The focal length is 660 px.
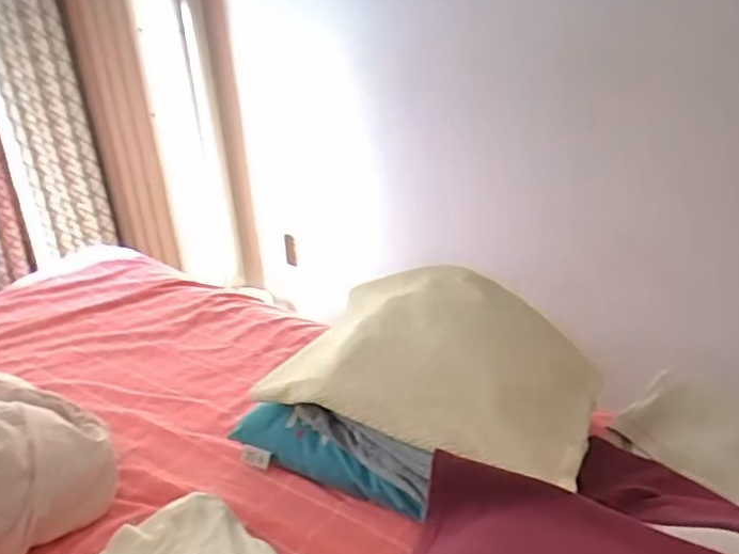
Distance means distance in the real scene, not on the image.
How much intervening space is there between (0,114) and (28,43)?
29.3 centimetres

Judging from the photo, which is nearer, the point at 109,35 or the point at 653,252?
the point at 653,252

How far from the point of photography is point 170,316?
4.377ft

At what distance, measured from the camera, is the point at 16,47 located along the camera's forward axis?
2.017 m

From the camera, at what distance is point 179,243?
7.888 ft

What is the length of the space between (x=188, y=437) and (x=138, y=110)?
153.5 centimetres

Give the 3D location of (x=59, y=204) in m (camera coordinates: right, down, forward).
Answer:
(-1.022, -0.239, 2.166)

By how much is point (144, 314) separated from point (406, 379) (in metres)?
0.797

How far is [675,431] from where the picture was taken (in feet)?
2.651

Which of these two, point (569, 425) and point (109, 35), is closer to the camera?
point (569, 425)

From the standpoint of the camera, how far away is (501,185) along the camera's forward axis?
1217mm

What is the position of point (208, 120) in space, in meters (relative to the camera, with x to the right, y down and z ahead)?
(-0.486, -0.474, 1.990)

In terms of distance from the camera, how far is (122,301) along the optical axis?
4.690 feet

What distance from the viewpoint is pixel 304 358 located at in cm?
87.0

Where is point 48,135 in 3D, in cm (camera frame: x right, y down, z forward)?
(-103.5, -45.8, 212.2)

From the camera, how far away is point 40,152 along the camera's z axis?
2.078 metres

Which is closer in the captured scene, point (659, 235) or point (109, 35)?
point (659, 235)

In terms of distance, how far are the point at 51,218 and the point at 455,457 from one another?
6.135 feet

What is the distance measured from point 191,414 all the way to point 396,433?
42.7 centimetres

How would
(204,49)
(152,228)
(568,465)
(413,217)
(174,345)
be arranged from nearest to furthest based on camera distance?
(568,465) → (174,345) → (413,217) → (204,49) → (152,228)

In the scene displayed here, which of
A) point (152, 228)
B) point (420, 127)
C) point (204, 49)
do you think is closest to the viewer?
point (420, 127)

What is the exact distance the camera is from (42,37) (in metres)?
2.112

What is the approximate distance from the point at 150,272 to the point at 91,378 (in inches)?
18.36
